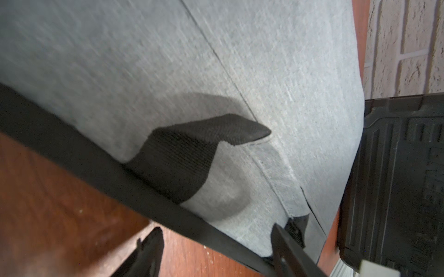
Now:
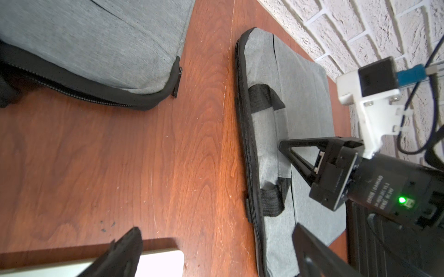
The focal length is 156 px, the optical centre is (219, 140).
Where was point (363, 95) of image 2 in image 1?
moved
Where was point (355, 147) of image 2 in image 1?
moved
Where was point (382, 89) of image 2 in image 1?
moved
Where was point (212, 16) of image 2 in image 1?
out of view
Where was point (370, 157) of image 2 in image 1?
moved
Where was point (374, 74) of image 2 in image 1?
moved
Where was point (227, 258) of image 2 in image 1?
out of view
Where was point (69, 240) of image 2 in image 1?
out of view
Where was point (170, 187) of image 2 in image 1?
out of view
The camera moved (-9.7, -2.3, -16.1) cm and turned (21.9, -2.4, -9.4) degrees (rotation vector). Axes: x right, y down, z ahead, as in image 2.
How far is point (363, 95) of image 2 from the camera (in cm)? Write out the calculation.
Same point in image 1: it moved, so can't triangulate
Depth by eye ≈ 17.1 cm
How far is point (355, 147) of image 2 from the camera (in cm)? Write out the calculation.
Same point in image 1: it moved, so can't triangulate
Depth by eye ≈ 18.9 cm
